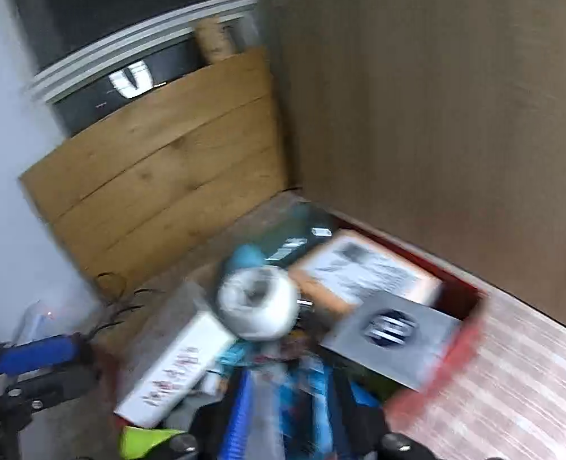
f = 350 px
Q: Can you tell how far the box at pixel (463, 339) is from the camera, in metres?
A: 0.232 metres
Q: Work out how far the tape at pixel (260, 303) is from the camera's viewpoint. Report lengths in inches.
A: 10.4 inches
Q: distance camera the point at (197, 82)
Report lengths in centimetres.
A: 52.6 centimetres
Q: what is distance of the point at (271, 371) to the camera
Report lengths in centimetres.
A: 25.4 centimetres
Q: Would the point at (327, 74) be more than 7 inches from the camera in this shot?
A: yep
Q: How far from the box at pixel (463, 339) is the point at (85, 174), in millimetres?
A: 521 millimetres
